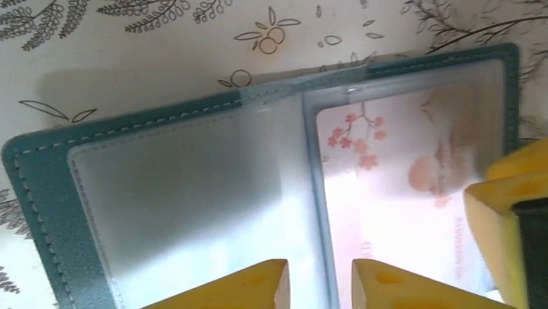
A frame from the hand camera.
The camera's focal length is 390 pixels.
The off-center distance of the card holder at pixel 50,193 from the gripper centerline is 7.7 centimeters to the left.
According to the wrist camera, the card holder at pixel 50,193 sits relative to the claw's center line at 0.8 centimeters up.
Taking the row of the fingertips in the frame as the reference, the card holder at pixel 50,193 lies above it.
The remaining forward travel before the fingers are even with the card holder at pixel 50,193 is 2.3 centimeters.
